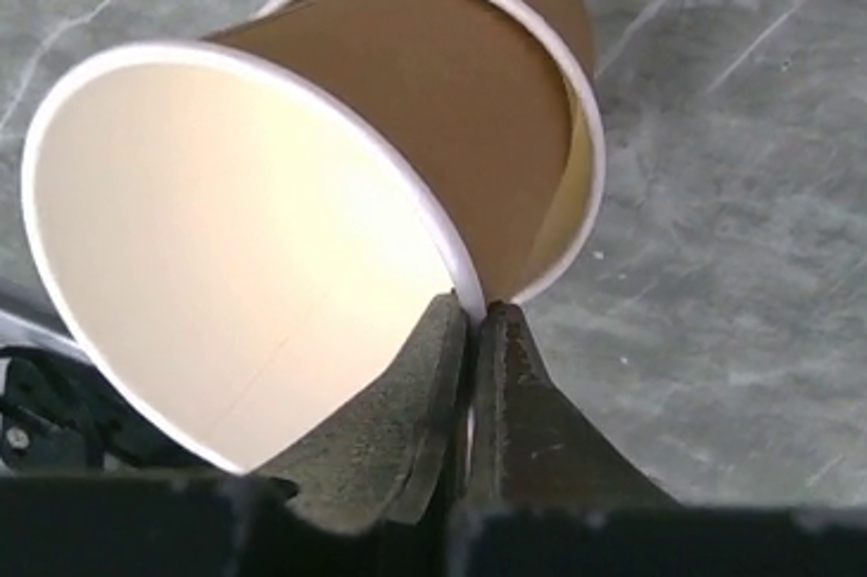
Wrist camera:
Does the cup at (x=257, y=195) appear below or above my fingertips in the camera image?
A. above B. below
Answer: A.
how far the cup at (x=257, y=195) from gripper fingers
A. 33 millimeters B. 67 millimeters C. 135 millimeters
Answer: B.
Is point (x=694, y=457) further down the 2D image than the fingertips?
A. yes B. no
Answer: A.
